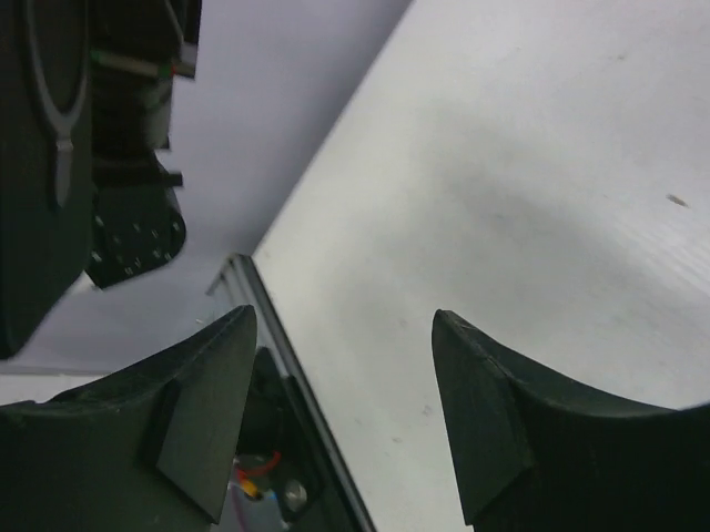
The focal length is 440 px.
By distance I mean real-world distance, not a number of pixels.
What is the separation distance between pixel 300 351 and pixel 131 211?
12.16 inches

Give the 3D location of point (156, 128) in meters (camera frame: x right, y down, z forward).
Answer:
(-0.109, -0.076, 0.241)

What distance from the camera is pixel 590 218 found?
1.020 ft

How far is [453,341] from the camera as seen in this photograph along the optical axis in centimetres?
12.3

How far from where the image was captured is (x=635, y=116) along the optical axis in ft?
1.003

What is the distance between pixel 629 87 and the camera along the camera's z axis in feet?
1.028

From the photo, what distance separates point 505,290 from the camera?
345mm

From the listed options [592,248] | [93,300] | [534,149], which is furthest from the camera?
[93,300]

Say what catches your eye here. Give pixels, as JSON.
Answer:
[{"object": "slab", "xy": [44, 166]}]

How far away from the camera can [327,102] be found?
0.605 metres

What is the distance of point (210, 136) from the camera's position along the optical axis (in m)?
0.566

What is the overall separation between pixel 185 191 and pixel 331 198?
0.685ft

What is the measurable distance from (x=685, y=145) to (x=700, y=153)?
1.1 centimetres

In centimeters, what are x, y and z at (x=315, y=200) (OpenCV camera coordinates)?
(-4.8, -8.4, 56.8)

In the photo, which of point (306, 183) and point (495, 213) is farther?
point (306, 183)

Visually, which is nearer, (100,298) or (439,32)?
(439,32)

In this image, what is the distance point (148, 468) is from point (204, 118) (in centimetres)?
54.6

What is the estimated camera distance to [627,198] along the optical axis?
296 millimetres
